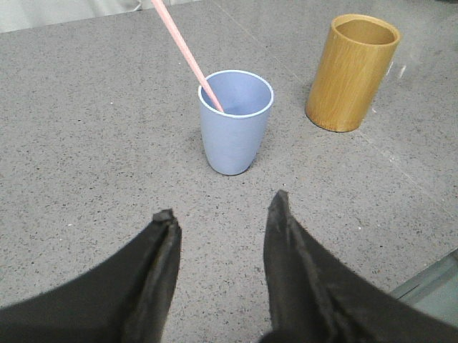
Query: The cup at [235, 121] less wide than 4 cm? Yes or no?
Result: no
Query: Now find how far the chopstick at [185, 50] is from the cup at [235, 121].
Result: 8.2 cm
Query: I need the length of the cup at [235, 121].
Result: 11.7 cm
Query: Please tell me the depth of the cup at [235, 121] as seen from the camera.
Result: 33.9 cm
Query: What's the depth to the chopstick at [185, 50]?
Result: 33.4 cm
